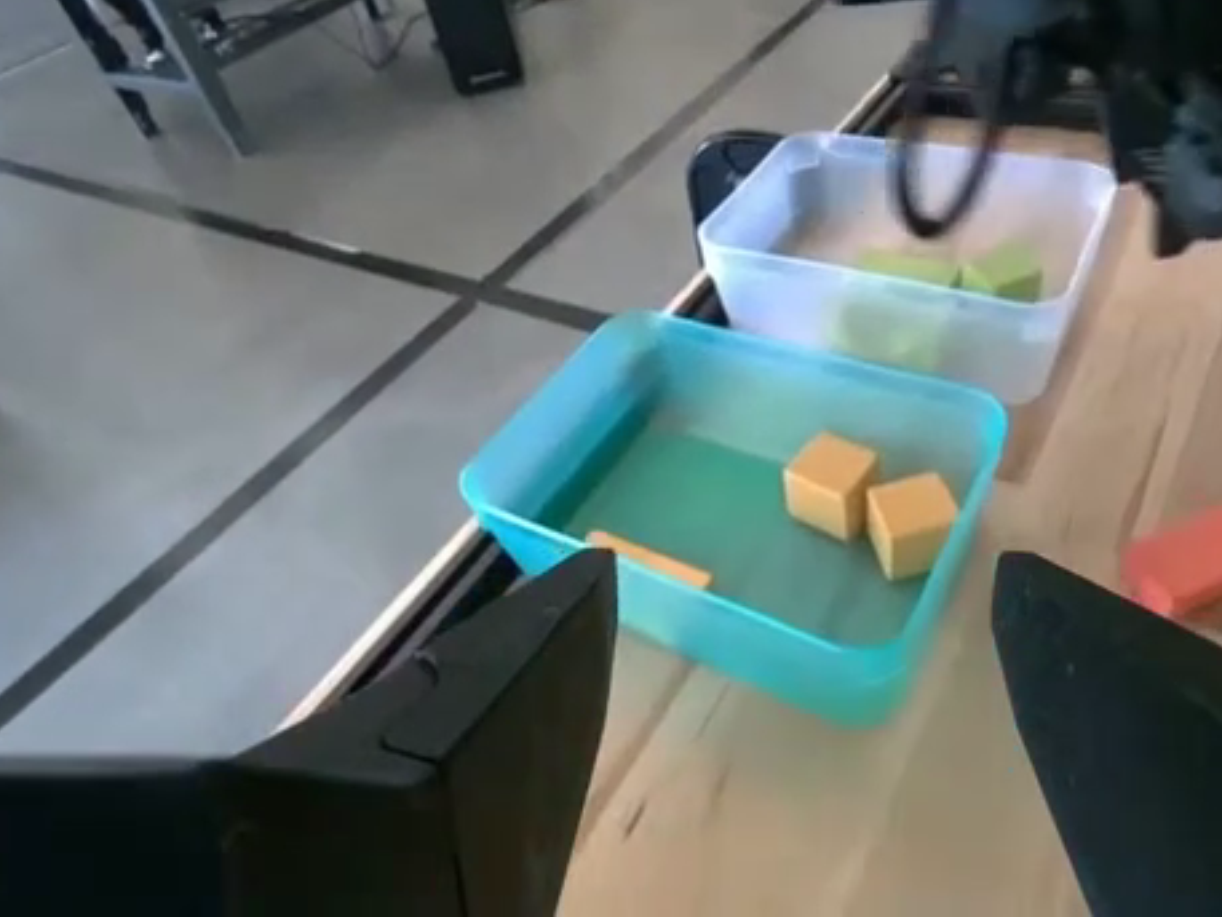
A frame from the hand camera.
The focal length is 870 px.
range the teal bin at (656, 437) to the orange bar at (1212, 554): 25.1cm
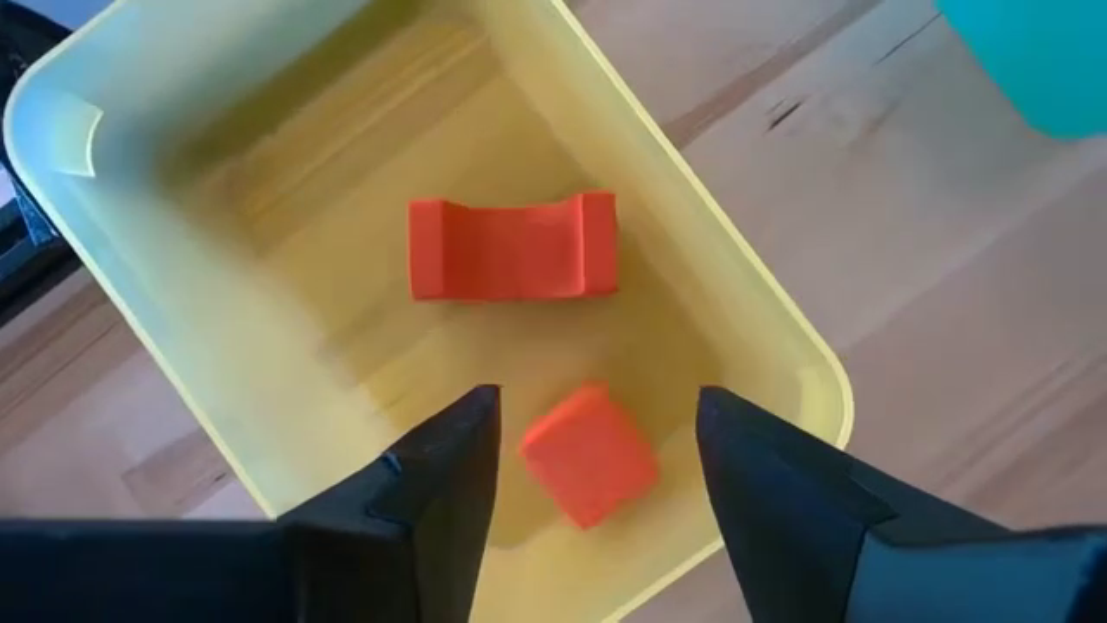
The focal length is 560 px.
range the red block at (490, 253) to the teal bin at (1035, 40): 17.3cm
